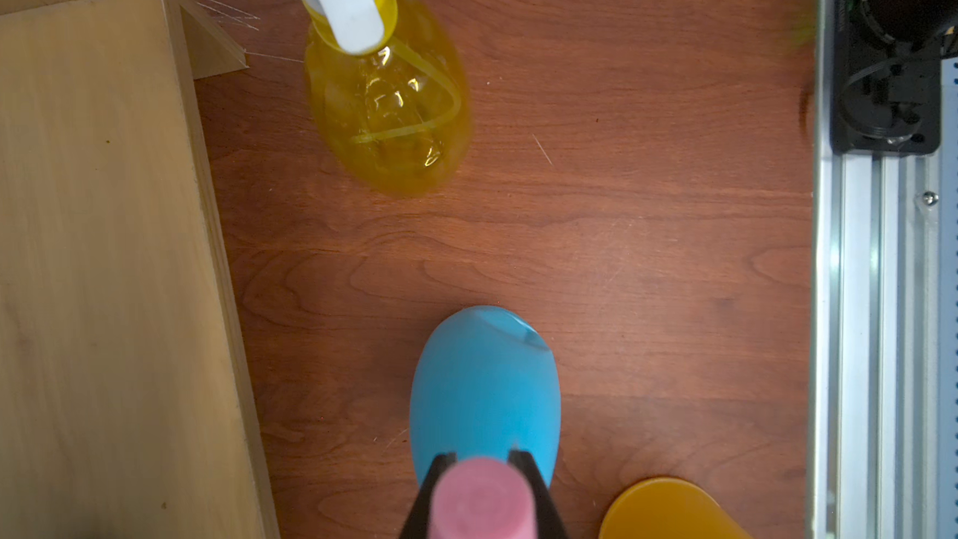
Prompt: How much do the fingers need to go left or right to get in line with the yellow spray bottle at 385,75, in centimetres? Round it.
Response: Probably 4cm left.

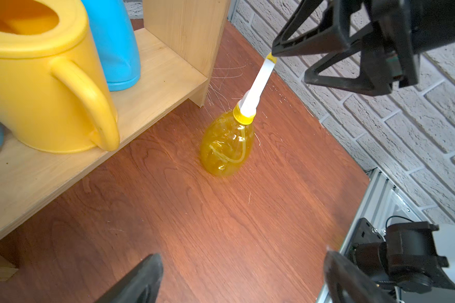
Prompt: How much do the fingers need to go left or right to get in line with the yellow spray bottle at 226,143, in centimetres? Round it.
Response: Probably 3cm left.

